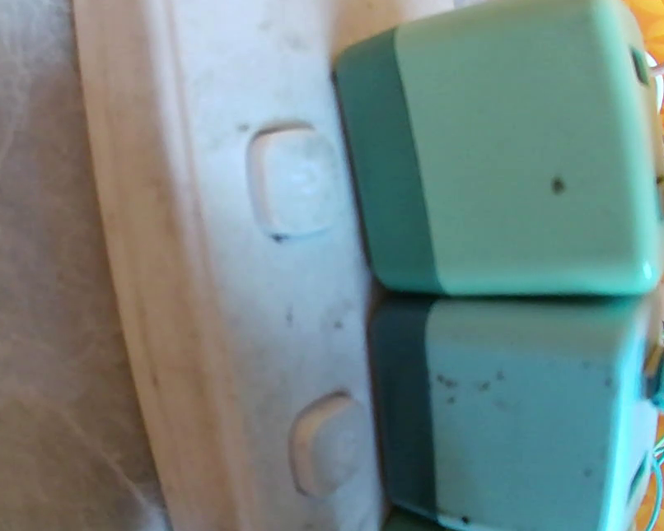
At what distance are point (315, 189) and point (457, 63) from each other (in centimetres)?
2.7

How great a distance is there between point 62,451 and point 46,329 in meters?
0.02

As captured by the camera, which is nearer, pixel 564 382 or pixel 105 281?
pixel 564 382

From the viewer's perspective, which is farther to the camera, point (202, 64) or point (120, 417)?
point (120, 417)

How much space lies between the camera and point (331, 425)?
0.271ft

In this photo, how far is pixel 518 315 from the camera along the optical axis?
7.4 centimetres

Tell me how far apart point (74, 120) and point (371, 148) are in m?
0.05

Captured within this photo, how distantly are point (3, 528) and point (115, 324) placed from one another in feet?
0.14

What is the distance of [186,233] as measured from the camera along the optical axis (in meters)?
0.07

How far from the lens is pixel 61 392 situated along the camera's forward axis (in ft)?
0.27

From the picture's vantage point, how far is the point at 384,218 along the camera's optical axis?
0.08 meters

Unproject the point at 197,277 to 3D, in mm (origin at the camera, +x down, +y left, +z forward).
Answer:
(2, 17, 69)

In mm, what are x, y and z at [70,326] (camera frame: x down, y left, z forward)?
(10, 43, 83)

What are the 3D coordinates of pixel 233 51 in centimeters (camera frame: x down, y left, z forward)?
(-2.9, 1.2, 6.9)

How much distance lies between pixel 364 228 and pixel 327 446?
3.5 cm

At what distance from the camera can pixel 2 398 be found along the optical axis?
0.07 metres

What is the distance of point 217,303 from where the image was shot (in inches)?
2.73

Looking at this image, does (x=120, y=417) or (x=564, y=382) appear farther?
(x=120, y=417)

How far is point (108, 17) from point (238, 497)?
0.240 ft

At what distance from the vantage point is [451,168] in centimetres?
7.3

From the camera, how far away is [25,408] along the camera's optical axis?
77 millimetres
